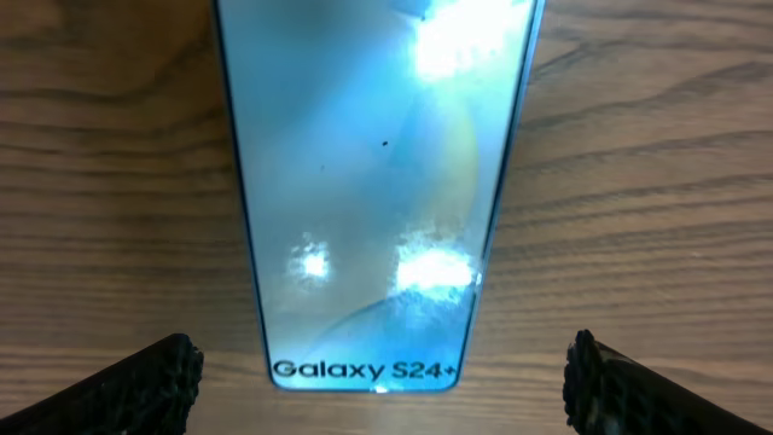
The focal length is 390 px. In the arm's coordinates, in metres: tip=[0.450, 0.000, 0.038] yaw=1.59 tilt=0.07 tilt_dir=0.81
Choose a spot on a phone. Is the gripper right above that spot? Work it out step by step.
Phone: at (377, 83)
Where the gripper would land: (379, 272)
Error right in the picture: about -0.001 m
Error up in the picture: about 0.058 m
Picture right, in the arm's axes = (cos(yaw), sin(yaw)) = (cos(1.59), sin(1.59)) = (-0.019, 1.000)
Picture up, in the arm's axes = (-sin(yaw), cos(yaw)) = (-1.000, -0.019)
Move = error right * picture right + error up * picture up = -0.001 * (-0.019, 1.000) + 0.058 * (-1.000, -0.019) = (-0.058, -0.002) m
Goal = tip + move = (0.450, 0.000) + (-0.058, -0.002) = (0.392, -0.002) m
Distance to move = sqrt((-0.058)^2 + (-0.002)^2) = 0.058 m
Lined up (within 0.02 m)? 0.058 >= 0.02, so no
